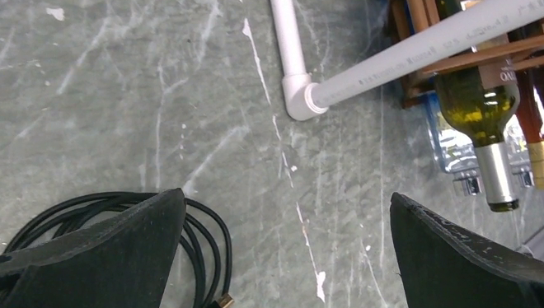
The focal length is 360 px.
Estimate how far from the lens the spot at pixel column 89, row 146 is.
12 inches.

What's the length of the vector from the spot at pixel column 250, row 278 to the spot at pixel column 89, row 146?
7 inches.

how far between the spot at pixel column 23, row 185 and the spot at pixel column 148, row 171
4 inches.

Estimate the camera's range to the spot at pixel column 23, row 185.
11 inches.

